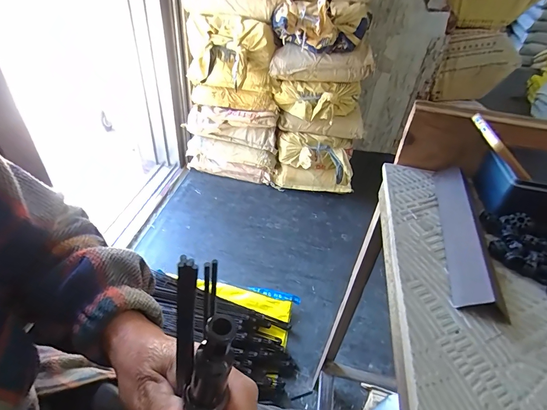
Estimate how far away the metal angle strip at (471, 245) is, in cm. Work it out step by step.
Opposite edges: (459, 169), (507, 321)
Physical span ≈ 18.7 cm
Span in pixels = √((507 - 459)² + (321 - 169)²) = 159 px
Focal length ≈ 330 px
Distance = focal length · physical span / span in pixels = 330 · 18.7 / 159 = 38.8 cm
